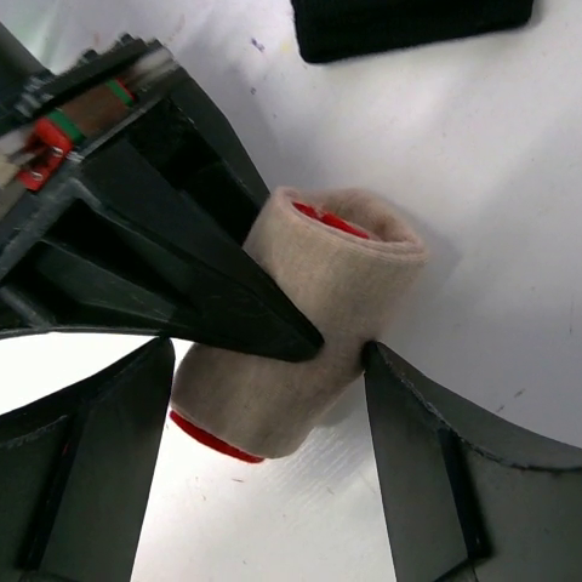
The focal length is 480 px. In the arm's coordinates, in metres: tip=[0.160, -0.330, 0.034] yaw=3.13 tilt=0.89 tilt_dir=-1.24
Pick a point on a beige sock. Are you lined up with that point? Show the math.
Beige sock: pixel (261, 405)
Going straight down, the gripper lands at: (269, 350)
Gap right in the picture ≈ 0.002 m
Gap up in the picture ≈ -0.014 m
Picture right, in the arm's axes = (cos(yaw), sin(yaw)) = (cos(3.13), sin(3.13)) = (-1.000, 0.012)
Picture up, in the arm's axes = (-sin(yaw), cos(yaw)) = (-0.012, -1.000)
Move = gap right × picture right + gap up × picture up = 0.002 × (-1.000, 0.012) + (-0.014) × (-0.012, -1.000) = (-0.002, 0.014) m
Goal = tip + move = (0.160, -0.330) + (-0.002, 0.014) = (0.158, -0.316) m
Distance to move = √((-0.002)² + 0.014²) = 0.014 m
Lined up (within 0.02 m)? 0.014 < 0.02, so yes
